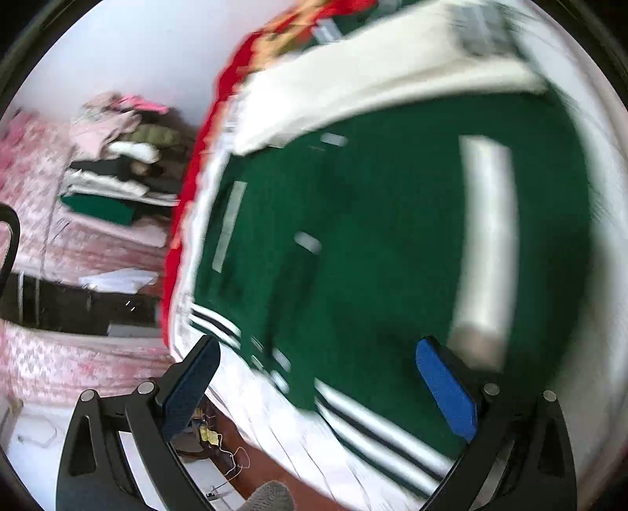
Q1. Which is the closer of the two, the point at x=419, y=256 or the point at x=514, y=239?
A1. The point at x=514, y=239, it seems.

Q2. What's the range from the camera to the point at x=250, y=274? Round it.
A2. About 30 cm from the camera.

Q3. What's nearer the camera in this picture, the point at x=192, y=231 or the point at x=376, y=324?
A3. It looks like the point at x=376, y=324 is nearer.

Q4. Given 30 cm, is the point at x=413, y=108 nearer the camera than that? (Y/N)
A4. Y

